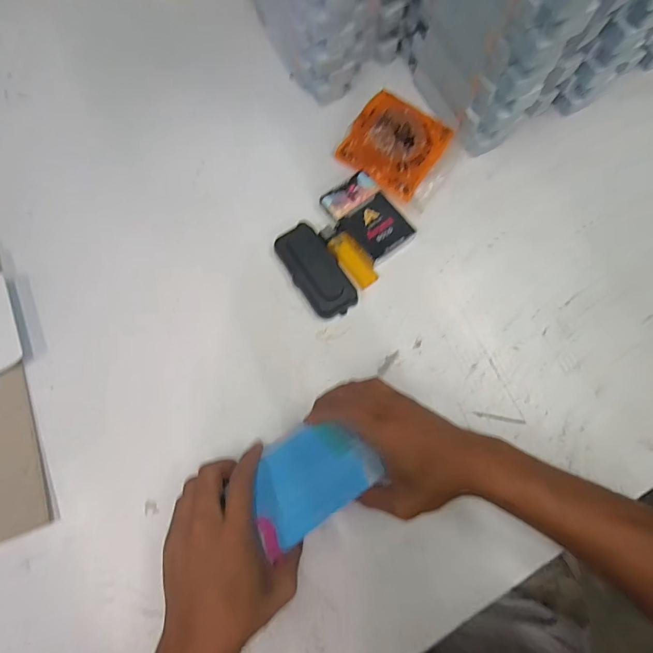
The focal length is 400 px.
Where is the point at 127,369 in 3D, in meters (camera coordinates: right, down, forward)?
(-0.207, 0.045, 0.420)

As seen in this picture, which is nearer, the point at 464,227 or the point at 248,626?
the point at 248,626

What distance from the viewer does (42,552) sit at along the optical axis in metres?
0.375

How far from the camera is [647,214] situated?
1.525 ft

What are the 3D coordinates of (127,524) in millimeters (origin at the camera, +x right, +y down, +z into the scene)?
(-189, 188, 383)

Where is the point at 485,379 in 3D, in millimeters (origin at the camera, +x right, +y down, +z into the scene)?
(165, 55, 417)

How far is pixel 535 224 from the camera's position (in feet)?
1.502

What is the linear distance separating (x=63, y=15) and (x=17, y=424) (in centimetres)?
49.6

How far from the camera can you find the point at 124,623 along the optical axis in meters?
0.363

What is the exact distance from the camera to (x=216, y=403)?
0.412 m

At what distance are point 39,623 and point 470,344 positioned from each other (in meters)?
0.483

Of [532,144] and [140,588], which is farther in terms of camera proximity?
[532,144]

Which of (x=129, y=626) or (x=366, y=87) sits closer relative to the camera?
(x=129, y=626)

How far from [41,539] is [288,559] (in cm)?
23.9

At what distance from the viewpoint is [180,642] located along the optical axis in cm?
28.2

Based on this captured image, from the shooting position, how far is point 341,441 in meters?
0.344

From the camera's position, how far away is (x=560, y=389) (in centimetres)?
41.3

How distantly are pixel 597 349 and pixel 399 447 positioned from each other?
0.854 ft

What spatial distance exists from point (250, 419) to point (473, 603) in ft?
0.861

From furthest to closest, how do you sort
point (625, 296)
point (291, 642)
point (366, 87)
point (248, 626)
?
point (366, 87) > point (625, 296) > point (291, 642) > point (248, 626)

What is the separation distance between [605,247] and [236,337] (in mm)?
422

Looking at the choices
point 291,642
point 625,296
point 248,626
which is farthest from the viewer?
point 625,296

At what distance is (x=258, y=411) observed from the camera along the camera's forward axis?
1.340ft
